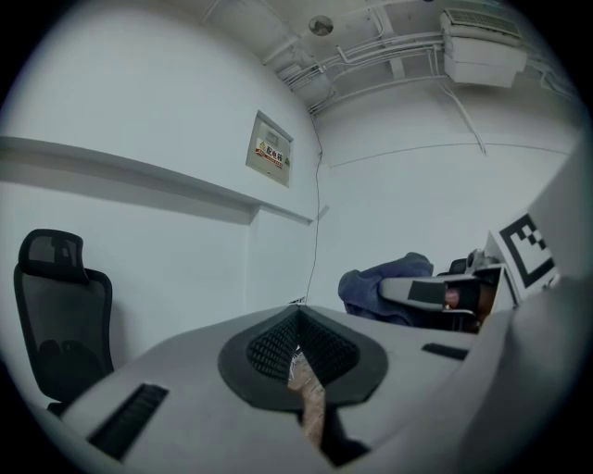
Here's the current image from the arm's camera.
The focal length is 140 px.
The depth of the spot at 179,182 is 0.596 m.
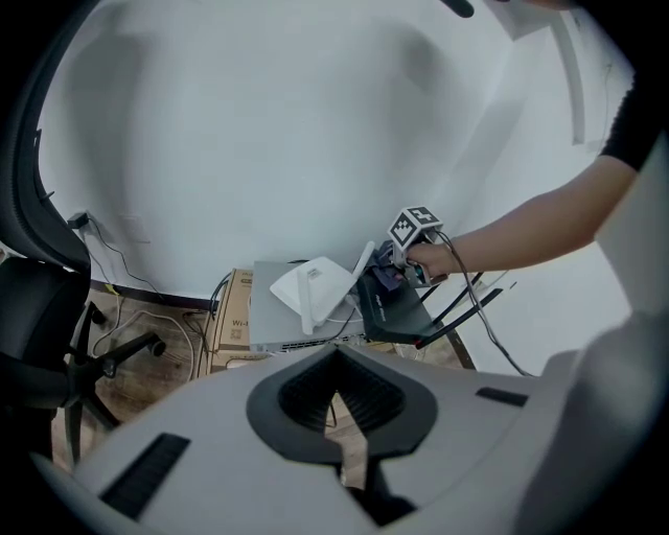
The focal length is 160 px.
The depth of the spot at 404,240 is 0.296 m.
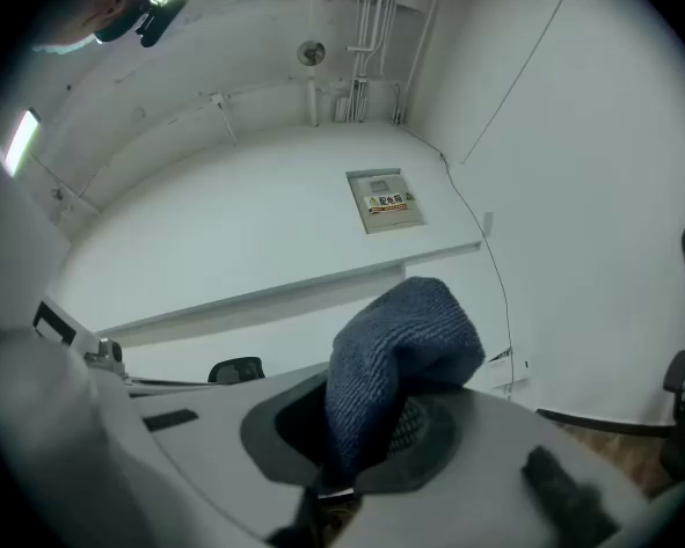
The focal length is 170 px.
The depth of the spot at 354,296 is 1.074 m.
